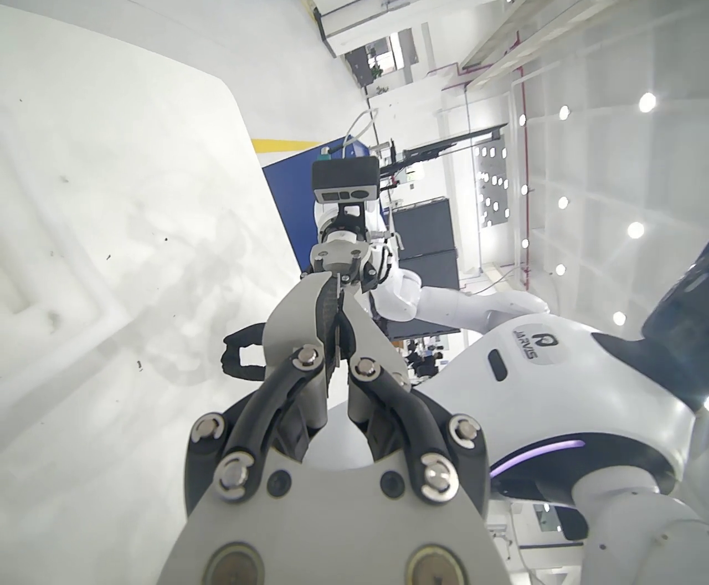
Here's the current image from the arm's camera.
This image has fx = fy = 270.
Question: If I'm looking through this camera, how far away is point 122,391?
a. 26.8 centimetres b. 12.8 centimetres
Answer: a.

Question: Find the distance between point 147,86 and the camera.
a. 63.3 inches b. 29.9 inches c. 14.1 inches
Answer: c.

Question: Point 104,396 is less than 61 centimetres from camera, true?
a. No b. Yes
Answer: b.

